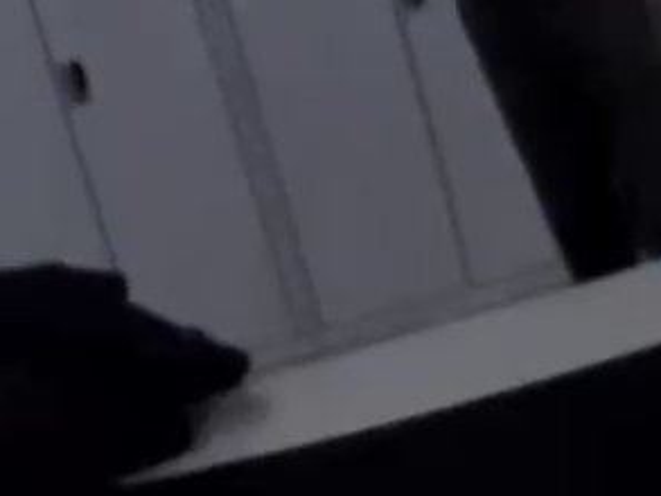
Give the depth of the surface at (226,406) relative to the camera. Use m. 1.113 m
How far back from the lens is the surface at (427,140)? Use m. 3.607 m
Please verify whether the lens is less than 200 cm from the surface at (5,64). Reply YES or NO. NO
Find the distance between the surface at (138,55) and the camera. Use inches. 138.8 in
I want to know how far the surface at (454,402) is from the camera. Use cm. 95.9 cm
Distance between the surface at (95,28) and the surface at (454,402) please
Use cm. 276.7 cm
